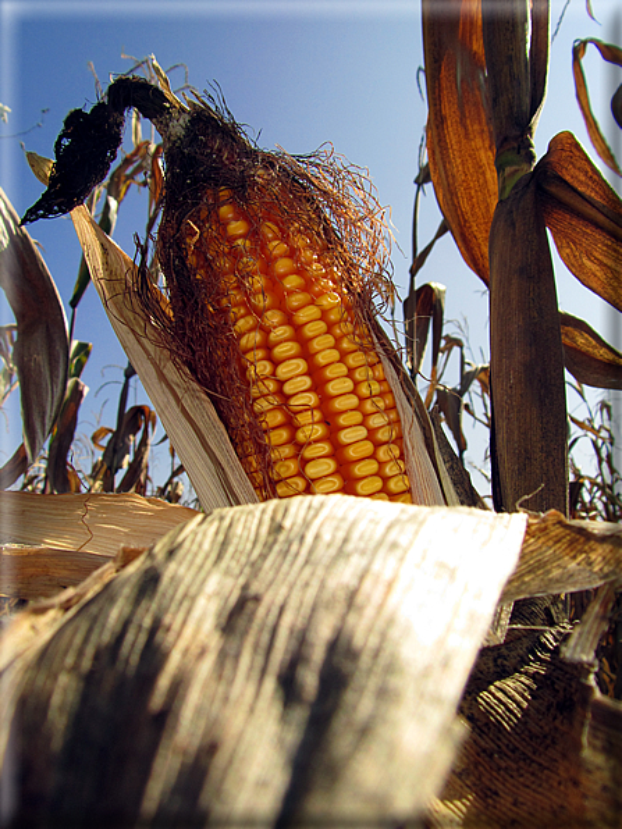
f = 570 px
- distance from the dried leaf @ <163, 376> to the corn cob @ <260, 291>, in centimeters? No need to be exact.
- Around 4 centimeters, point to point.
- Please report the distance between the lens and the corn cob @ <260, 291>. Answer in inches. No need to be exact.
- It's 6 inches away.
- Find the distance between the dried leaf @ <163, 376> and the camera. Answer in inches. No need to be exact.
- It's about 6 inches away.
